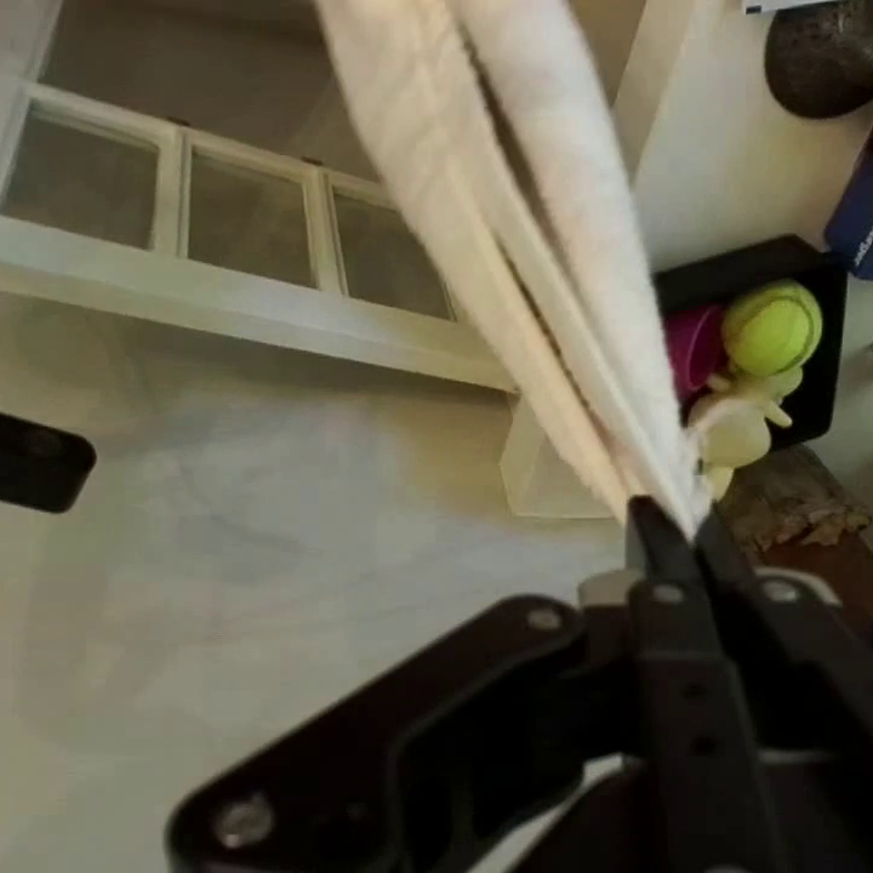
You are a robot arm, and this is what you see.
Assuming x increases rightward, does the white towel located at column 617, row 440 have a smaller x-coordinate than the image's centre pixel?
no
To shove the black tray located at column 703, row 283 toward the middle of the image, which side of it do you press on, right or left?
right
